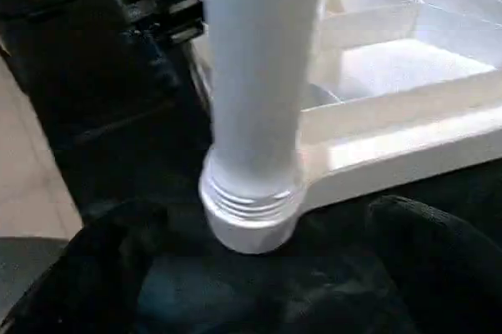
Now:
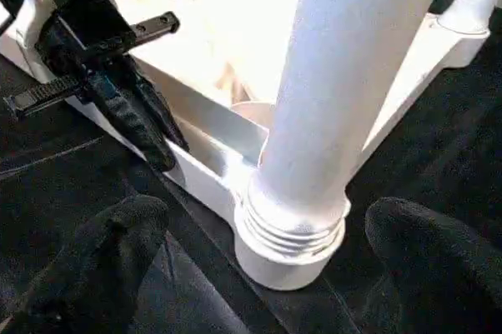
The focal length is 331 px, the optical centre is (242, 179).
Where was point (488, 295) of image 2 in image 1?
on the gripper
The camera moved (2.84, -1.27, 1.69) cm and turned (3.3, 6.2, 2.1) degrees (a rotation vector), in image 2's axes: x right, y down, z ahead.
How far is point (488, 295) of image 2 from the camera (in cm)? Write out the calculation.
Match in image 1: it moves with the camera, so can't triangulate
Depth by eye: about 5.8 cm
